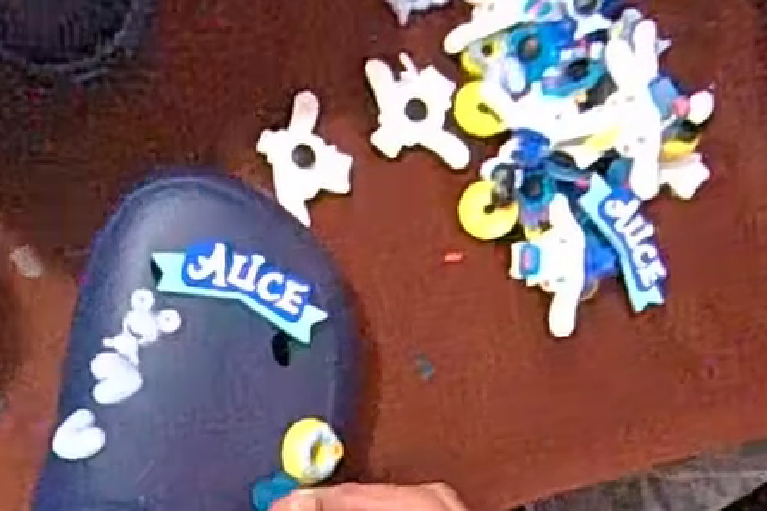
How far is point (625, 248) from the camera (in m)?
0.460
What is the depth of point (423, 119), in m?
0.468
